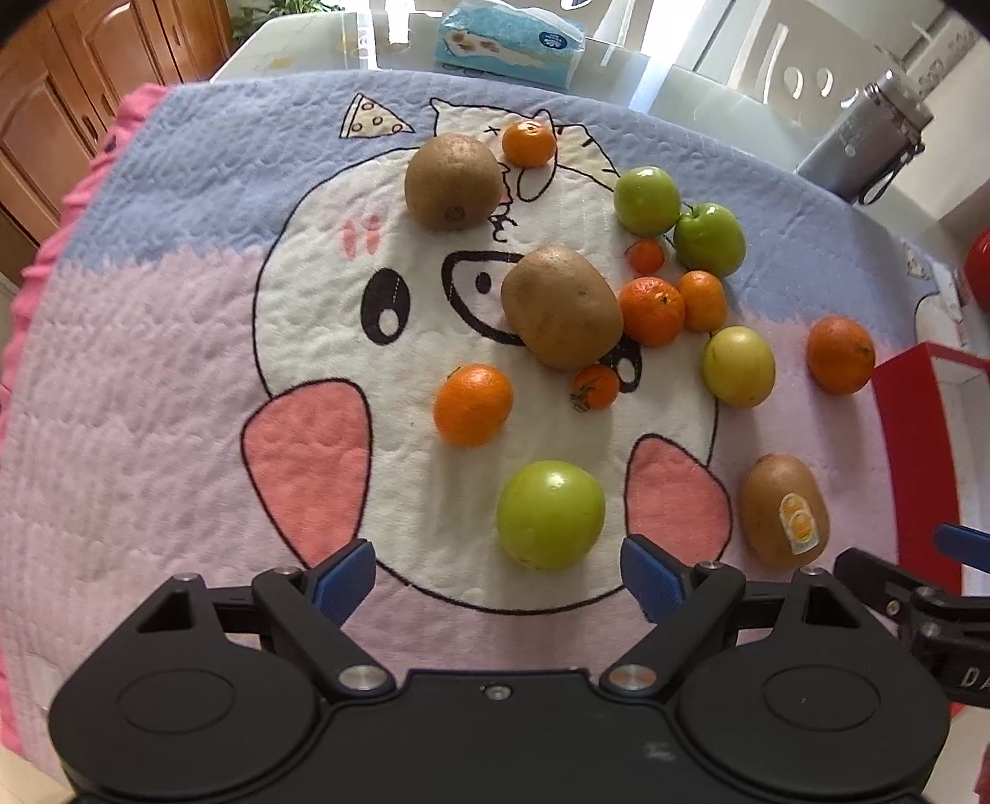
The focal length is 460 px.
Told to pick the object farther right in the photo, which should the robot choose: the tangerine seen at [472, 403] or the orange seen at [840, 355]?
the orange
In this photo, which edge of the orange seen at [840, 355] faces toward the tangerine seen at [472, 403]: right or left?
left
